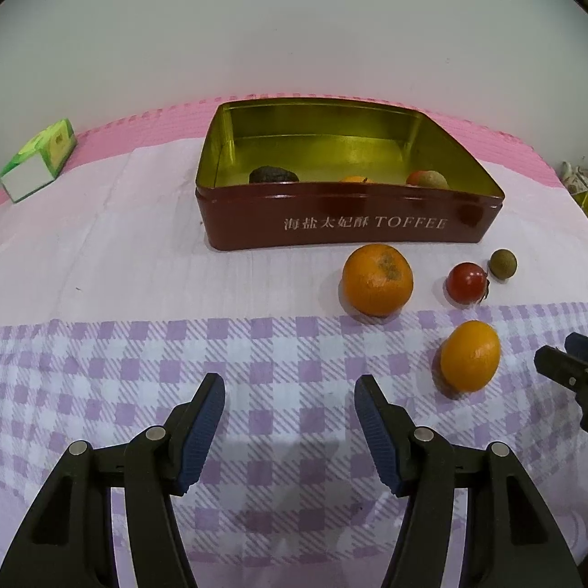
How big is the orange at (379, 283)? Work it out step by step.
Actual size: about 3.9 cm
Edge pixels: (355, 251), (398, 308)
Apparent size = sqrt((398 - 355)^2 + (308 - 251)^2) = 71 px
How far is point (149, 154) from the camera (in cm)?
26.4
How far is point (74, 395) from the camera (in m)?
0.128
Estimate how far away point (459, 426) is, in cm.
12.5
